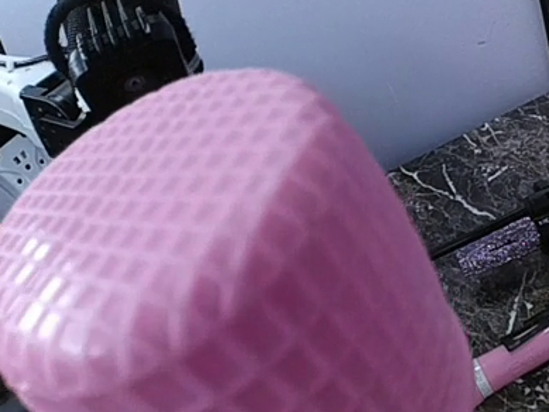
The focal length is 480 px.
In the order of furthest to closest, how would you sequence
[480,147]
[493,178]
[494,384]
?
[480,147]
[493,178]
[494,384]

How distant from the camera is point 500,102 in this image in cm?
77.3

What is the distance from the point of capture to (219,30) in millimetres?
649

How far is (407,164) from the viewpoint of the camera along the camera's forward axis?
73.3 centimetres

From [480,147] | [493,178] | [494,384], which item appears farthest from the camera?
[480,147]

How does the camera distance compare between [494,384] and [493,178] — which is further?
[493,178]

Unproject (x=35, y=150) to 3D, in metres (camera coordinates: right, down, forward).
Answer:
(-0.259, -0.059, 0.479)

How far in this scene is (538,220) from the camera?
0.42 meters

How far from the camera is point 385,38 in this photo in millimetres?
691

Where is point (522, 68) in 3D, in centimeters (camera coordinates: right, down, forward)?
(43.3, -24.4, 74.8)

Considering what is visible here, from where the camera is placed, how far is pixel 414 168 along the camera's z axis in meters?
0.72

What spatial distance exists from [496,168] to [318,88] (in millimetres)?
288

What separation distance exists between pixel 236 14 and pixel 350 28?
0.558 feet

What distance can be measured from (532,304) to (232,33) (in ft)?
1.71

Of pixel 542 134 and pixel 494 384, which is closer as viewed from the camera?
pixel 494 384

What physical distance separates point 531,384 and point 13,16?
0.77 metres

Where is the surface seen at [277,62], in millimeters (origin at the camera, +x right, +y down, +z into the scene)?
(2, -208, 685)

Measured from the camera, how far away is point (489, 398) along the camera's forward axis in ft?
1.25

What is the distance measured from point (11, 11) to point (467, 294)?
69.4cm

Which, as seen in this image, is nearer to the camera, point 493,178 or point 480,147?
point 493,178

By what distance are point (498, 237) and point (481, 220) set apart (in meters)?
0.13

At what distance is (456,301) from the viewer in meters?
0.48

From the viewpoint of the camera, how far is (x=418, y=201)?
0.65m
